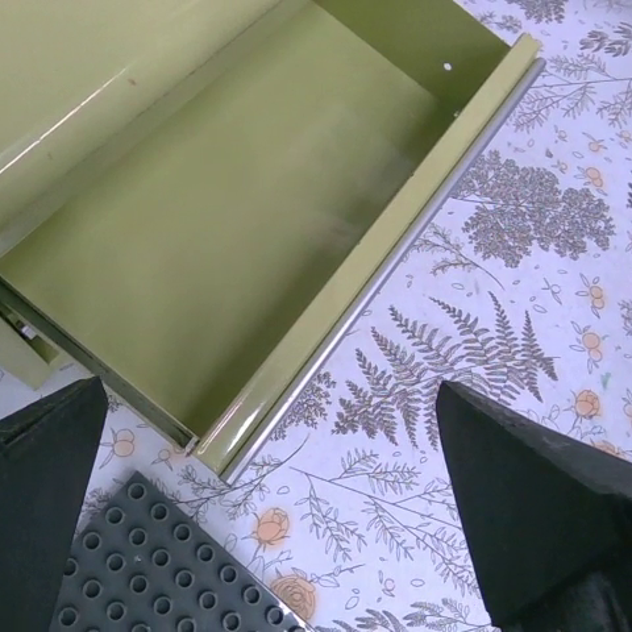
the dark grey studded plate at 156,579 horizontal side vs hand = Left
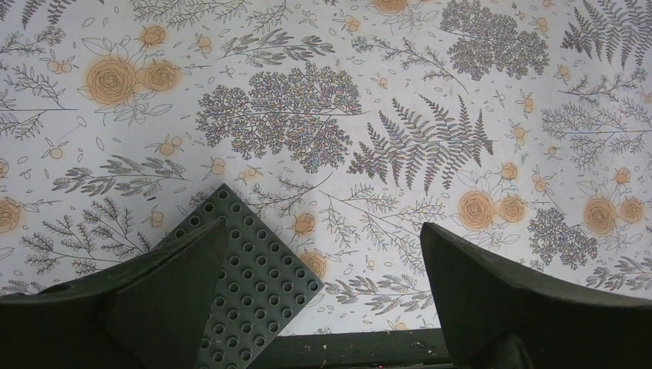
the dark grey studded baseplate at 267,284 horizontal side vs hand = Left
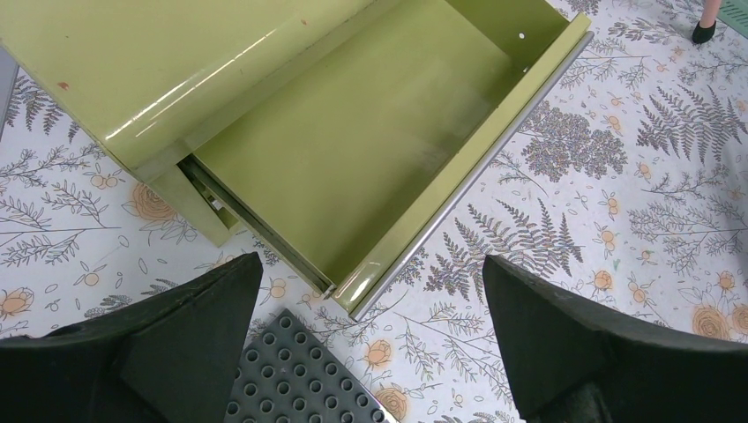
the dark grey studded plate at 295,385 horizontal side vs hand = Left
